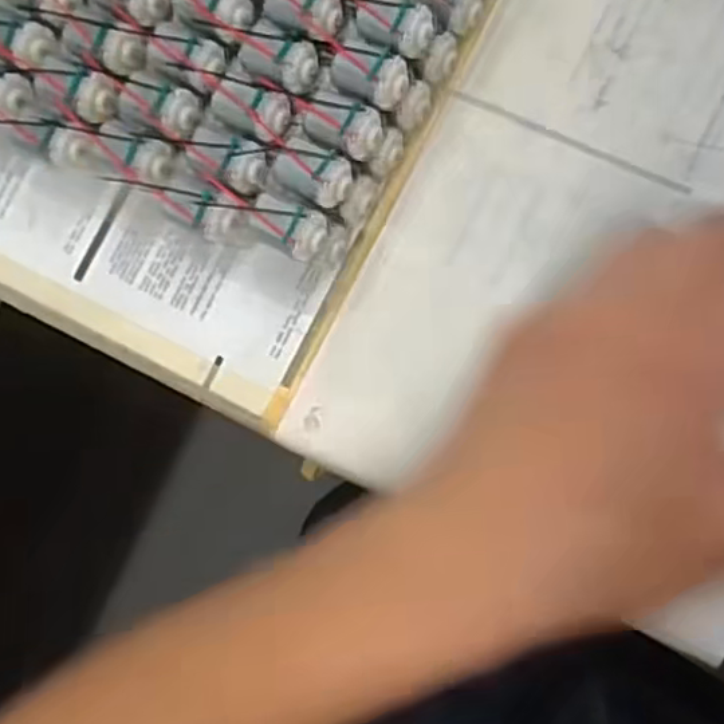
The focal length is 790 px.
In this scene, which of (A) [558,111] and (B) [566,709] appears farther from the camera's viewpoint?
(B) [566,709]

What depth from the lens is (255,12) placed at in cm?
32.9

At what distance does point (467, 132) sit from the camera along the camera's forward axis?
32.5 cm

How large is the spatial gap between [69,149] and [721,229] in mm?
251

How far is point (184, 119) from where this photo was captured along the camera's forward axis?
0.324 meters

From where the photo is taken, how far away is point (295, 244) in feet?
0.996

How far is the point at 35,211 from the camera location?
1.219ft

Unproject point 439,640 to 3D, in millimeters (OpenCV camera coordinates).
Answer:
(22, 79, 220)

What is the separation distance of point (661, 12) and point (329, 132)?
146 mm

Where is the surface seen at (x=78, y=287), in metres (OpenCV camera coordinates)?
(-0.119, -0.031, 0.361)

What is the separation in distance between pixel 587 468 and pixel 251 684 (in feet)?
0.425

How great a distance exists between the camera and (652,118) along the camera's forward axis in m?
0.307

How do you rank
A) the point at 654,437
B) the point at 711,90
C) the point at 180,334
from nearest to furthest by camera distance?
the point at 654,437 < the point at 711,90 < the point at 180,334

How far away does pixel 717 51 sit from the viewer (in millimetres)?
304

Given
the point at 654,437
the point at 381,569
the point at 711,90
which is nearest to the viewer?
the point at 654,437

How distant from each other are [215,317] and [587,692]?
0.836 feet

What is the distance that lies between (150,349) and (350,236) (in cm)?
9.7

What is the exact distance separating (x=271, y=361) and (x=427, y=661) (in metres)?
0.151

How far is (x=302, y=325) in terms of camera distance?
33.3cm

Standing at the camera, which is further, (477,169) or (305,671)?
(477,169)

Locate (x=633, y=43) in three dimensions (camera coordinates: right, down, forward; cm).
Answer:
(11.2, -13.1, 31.3)

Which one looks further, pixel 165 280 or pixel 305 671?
pixel 165 280

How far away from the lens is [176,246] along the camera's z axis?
1.159ft
